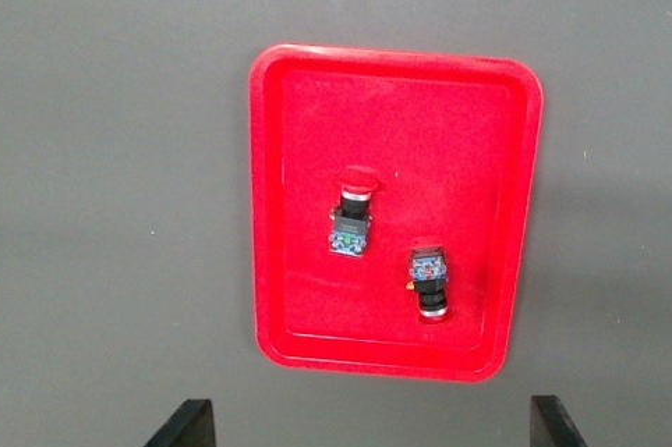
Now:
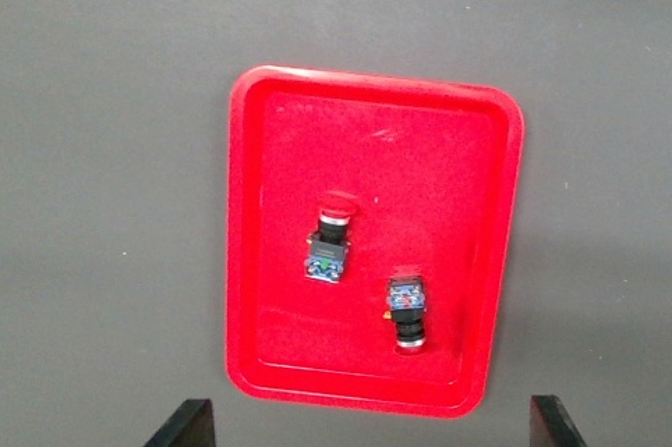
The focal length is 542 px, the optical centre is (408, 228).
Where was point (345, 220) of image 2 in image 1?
[366, 196]
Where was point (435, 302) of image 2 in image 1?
[457, 270]
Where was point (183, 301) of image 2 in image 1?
[212, 277]
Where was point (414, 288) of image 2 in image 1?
[436, 260]
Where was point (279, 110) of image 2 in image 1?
[297, 88]
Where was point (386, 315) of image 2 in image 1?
[409, 285]
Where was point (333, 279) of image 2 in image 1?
[357, 253]
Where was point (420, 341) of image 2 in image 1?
[442, 310]
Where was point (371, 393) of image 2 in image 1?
[396, 359]
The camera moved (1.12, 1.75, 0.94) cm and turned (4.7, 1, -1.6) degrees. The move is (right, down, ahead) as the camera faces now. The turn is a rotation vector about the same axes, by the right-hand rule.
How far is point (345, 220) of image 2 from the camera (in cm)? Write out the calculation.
Same point in image 1: (366, 196)
Lens distortion: small
Without the rotation = (366, 196) rotated by (-4.7, -1, 1.6) degrees = (357, 239)
Parallax in y = 239 - 220 = 19 px
Pixels from centre = 239 - 228 = 11 px
Depth = (focal length * move down - pixels from centre * move ahead) / parallax = (542 * 1.75 - 11 * 0.94) / 19 = (948.5 - 10.34) / 19 = 938.16 / 19 = 49.4 cm
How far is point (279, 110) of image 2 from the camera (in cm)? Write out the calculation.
Same point in image 1: (297, 88)
Lens distortion: small
Without the rotation = (297, 88) rotated by (-4.7, -1, 1.6) degrees = (292, 131)
Parallax in y = 131 - 110 = 21 px
Pixels from centre = 131 - 228 = -97 px
Depth = (focal length * move down - pixels from centre * move ahead) / parallax = (542 * 1.75 - (-97) * 0.94) / 21 = (948.5 - (-91.18)) / 21 = 1039.68 / 21 = 49.5 cm
